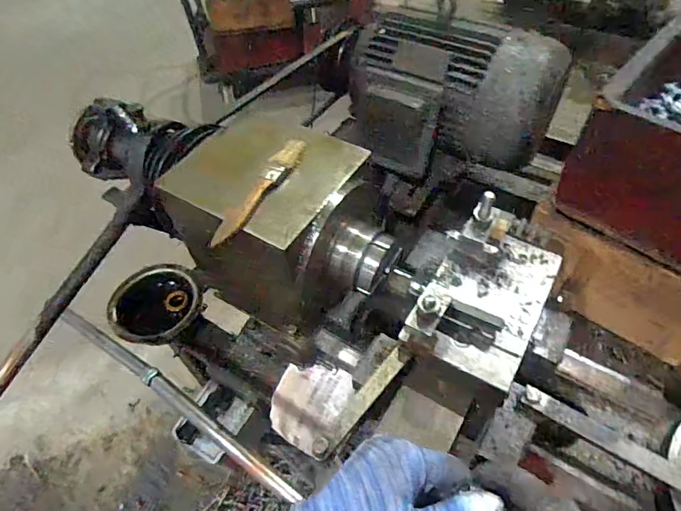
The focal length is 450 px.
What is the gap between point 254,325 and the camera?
0.69 m

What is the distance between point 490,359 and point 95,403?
1.35 m

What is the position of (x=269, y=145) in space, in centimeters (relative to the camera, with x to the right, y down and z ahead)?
(-9.3, -14.4, 59.0)

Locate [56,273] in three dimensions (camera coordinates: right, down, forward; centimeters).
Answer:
(-35.8, 2.3, 57.0)

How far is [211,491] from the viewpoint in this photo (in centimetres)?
121.9

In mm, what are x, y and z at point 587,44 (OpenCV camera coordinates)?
(586, -499, 1051)

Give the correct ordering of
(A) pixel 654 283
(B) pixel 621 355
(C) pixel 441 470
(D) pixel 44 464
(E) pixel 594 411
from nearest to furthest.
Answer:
1. (C) pixel 441 470
2. (E) pixel 594 411
3. (A) pixel 654 283
4. (B) pixel 621 355
5. (D) pixel 44 464

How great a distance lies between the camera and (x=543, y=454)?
0.44 m

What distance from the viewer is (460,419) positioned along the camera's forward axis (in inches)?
17.09

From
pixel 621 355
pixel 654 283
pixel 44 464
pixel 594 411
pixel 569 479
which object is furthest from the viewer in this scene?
pixel 44 464

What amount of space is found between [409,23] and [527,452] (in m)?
0.60

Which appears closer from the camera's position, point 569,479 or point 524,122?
point 569,479

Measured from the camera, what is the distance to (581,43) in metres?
1.06

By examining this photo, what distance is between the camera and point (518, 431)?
447 millimetres

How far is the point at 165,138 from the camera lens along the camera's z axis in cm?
57.8

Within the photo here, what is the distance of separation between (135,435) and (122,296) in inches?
33.41

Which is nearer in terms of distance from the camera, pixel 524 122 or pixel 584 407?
pixel 584 407

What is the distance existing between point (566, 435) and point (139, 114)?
61.4 centimetres

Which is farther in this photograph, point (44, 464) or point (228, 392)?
point (44, 464)

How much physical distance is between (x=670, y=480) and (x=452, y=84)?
1.662ft

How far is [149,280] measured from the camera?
26.81 inches

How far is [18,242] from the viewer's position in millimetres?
470

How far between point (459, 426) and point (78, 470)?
1.41 meters
